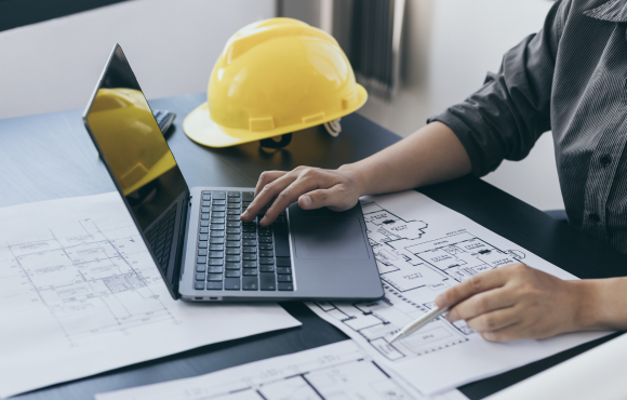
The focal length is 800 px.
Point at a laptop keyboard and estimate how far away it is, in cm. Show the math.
Position in the image: (240, 248)
Edges: (200, 204), (280, 290)
Apparent size = sqrt((280 - 200)^2 + (290 - 204)^2) = 117 px
Physical size: about 13.1 cm
Distance from the camera = focal length * physical size / apparent size = 800 * 13.1 / 117 = 89.6 cm
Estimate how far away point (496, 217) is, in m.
1.006
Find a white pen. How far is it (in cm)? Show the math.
Position in the image: (419, 322)
Edges: (389, 341), (449, 307)
Apparent size = sqrt((449 - 389)^2 + (341 - 307)^2) = 69 px
Physical size: about 6.7 cm
Distance from the camera = focal length * physical size / apparent size = 800 * 6.7 / 69 = 77.7 cm
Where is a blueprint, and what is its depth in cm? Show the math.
Position in the image: (414, 285)
Edges: (362, 199), (503, 370)
Apparent size = sqrt((503 - 362)^2 + (370 - 199)^2) = 222 px
Physical size: about 23.8 cm
Distance from the camera = focal length * physical size / apparent size = 800 * 23.8 / 222 = 85.8 cm
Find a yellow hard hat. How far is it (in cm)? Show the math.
Position in the image: (274, 85)
Edges: (183, 122), (345, 57)
Apparent size = sqrt((345 - 183)^2 + (122 - 57)^2) = 175 px
Physical size: about 25.9 cm
Distance from the camera = focal length * physical size / apparent size = 800 * 25.9 / 175 = 118.4 cm
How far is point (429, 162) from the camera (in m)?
1.089
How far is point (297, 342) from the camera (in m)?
0.793
